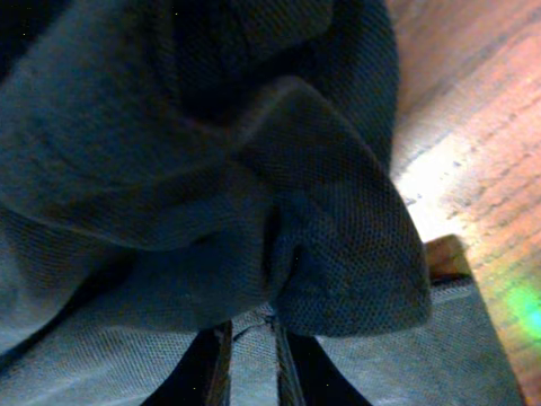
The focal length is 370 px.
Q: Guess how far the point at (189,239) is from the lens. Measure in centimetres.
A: Approximately 8.1 centimetres.
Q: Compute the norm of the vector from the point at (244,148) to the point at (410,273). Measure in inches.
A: Approximately 1.7 inches.
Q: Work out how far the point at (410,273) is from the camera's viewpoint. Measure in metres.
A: Approximately 0.076 metres.
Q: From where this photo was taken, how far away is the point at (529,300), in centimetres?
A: Approximately 9.8 centimetres.
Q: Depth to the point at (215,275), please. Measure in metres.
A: Approximately 0.082 metres.
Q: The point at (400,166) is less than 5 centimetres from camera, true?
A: No.
